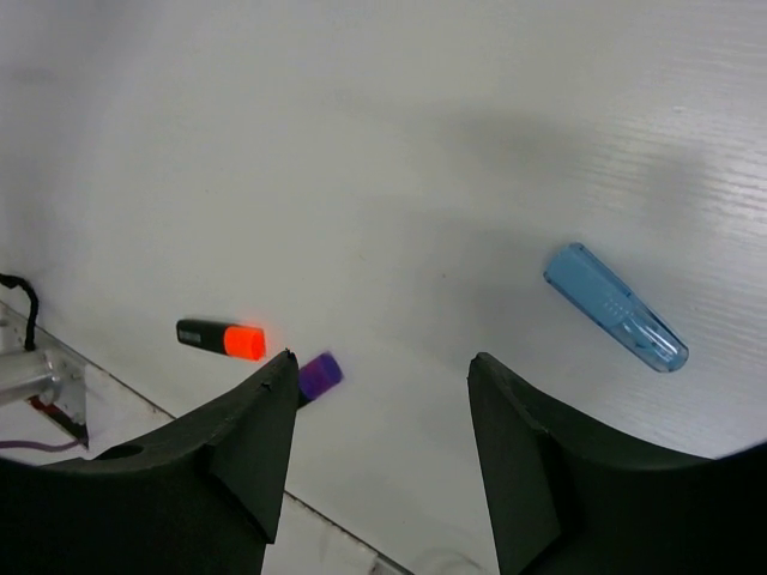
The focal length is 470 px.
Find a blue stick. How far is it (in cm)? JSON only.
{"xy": [615, 307], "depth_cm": 24.5}
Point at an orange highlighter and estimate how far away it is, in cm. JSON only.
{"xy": [222, 338], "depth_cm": 40.4}
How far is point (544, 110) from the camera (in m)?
0.256
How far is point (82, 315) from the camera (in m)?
0.544
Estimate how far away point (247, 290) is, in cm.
39.8
